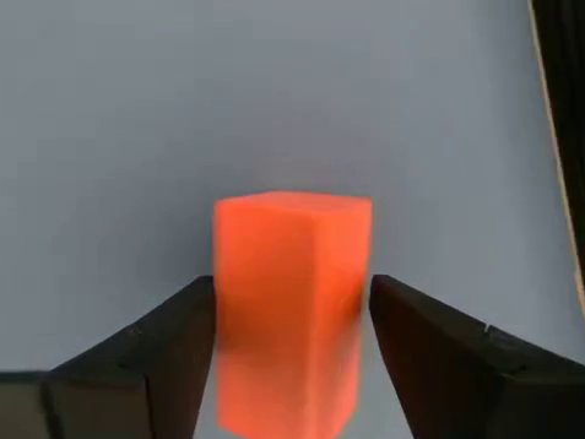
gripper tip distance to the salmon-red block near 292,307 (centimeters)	2.4
